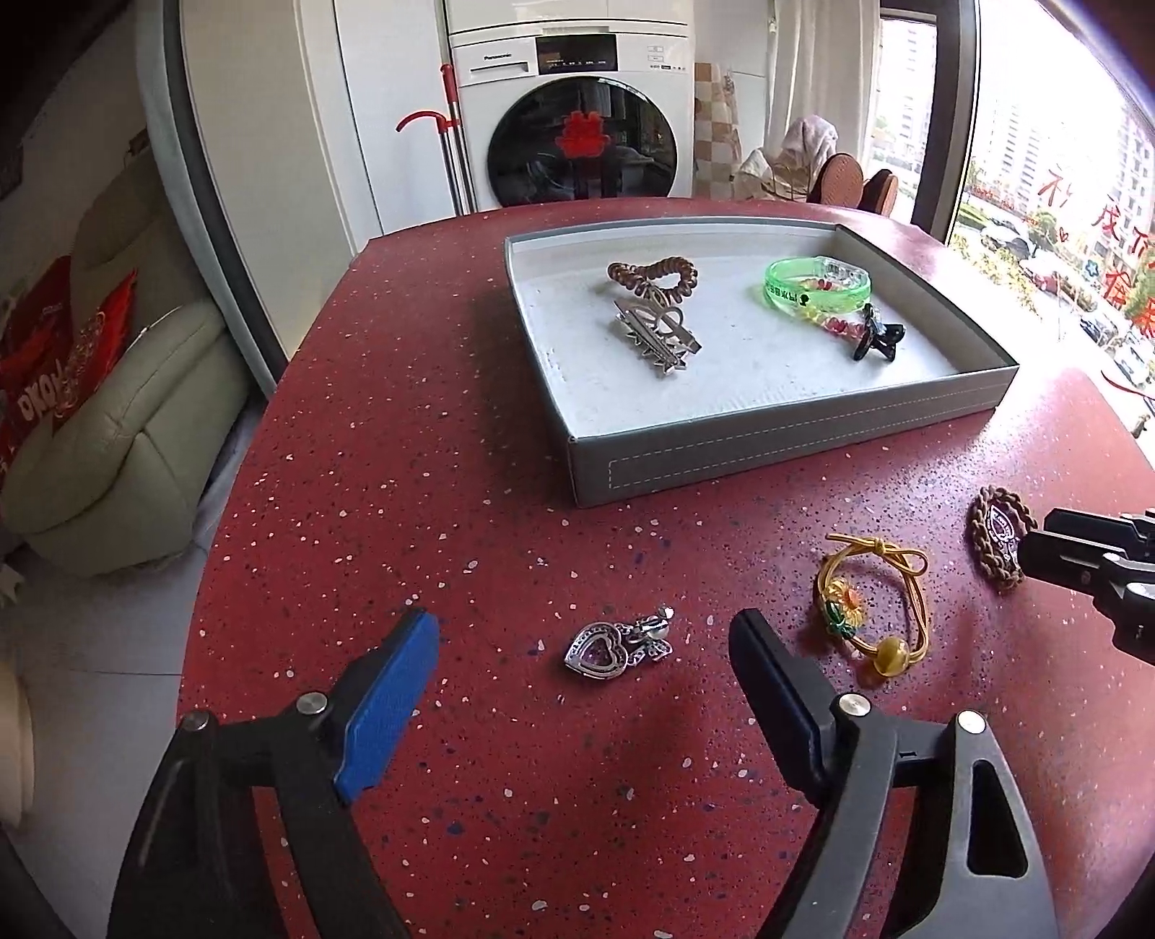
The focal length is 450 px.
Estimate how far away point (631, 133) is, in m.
0.865
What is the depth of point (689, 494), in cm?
17.1
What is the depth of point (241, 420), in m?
0.971
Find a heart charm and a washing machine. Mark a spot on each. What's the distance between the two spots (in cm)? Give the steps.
Heart charm: at (595, 654), depth ≈ 13.4 cm
Washing machine: at (595, 138), depth ≈ 85.7 cm
Offset in the image plane ≈ 94.3 cm
Depth offset = 85.7 - 13.4 = 72.3 cm
Straight-line distance = √(offset in the image plane² + depth offset²) = √(94.3² + 72.3²) = 118.8 cm
